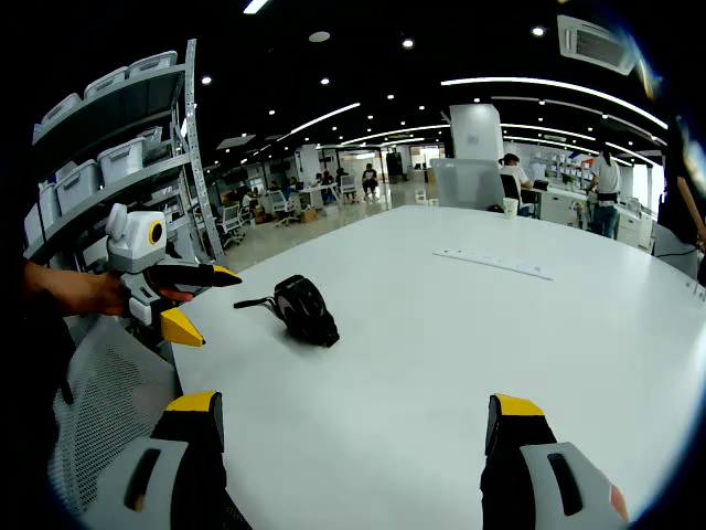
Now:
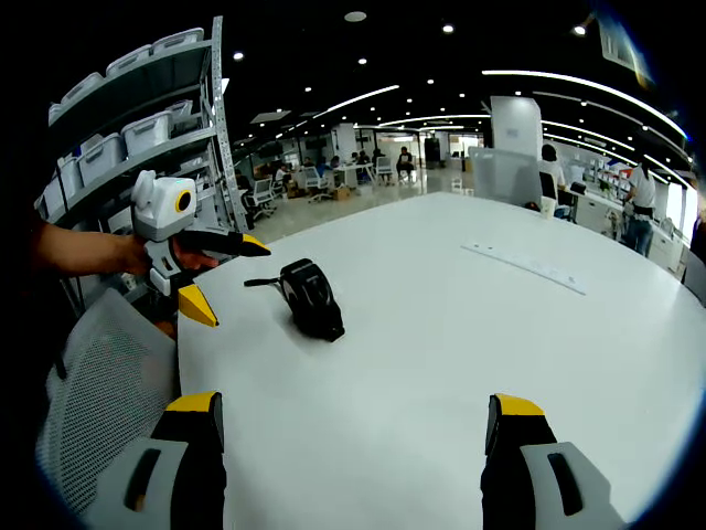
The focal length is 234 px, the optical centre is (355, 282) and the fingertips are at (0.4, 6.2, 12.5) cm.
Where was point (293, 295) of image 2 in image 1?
[290, 308]
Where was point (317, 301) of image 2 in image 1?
[312, 311]
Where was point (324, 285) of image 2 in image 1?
[318, 296]
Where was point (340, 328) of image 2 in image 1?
[335, 334]
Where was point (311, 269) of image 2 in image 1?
[304, 283]
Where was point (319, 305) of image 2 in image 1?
[315, 315]
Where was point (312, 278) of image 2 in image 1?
[307, 291]
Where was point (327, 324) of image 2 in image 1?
[323, 331]
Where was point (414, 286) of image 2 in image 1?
[395, 292]
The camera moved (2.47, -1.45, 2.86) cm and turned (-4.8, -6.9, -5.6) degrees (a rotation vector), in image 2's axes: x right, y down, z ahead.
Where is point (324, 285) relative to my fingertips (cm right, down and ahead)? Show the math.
In image 1: (318, 296)
Lens distortion: small
Without the rotation = (318, 296) rotated by (4.8, 6.9, 5.6) degrees = (346, 274)
Parallax in x = 346 − 324 = 22 px
Pixels from centre = 346 − 355 = -9 px
Depth = (focal length × move right − pixels from centre × move ahead) / parallax = (234 × 2.47 − (-9) × 2.86) / 22 = (577.98 − (-25.74)) / 22 = 603.72 / 22 = 27.4 cm
Right of the camera = (x − centre x) × depth / focal length = (324 − 355) × 27.4 / 234 = -3.6 cm
Down from the camera = (y − centre y) × depth / focal length = (285 − 282) × 27.4 / 234 = 0.4 cm
Offset = (right, down, depth) − fingertips = (-3.6, 0.4, 27.4) − (0.4, 6.2, 12.5) = (-4.0, -5.8, 14.9) cm
Would closing now pinch that exact spot? no
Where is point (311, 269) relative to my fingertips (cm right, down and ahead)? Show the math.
In image 1: (304, 283)
Lens distortion: small
Without the rotation = (304, 283) rotated by (4.8, 6.9, 5.6) degrees = (334, 260)
Parallax in x = 334 − 311 = 23 px
Pixels from centre = 334 − 355 = -21 px
Depth = (focal length × move right − pixels from centre × move ahead) / parallax = (234 × 2.47 − (-21) × 2.86) / 23 = (577.98 − (-60.06)) / 23 = 638.04 / 23 = 27.7 cm
Right of the camera = (x − centre x) × depth / focal length = (311 − 355) × 27.7 / 234 = -5.2 cm
Down from the camera = (y − centre y) × depth / focal length = (269 − 282) × 27.7 / 234 = -1.5 cm
Offset = (right, down, depth) − fingertips = (-5.2, -1.5, 27.7) − (0.4, 6.2, 12.5) = (-5.6, -7.7, 15.2) cm
Would closing now pinch that exact spot? no
